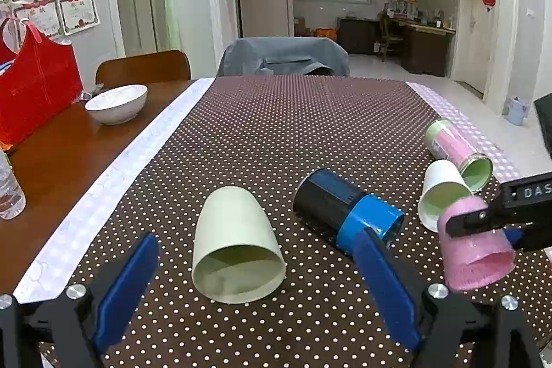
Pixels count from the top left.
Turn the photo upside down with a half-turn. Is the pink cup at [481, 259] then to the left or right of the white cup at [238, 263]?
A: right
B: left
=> B
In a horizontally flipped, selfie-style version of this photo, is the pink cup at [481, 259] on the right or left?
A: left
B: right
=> A
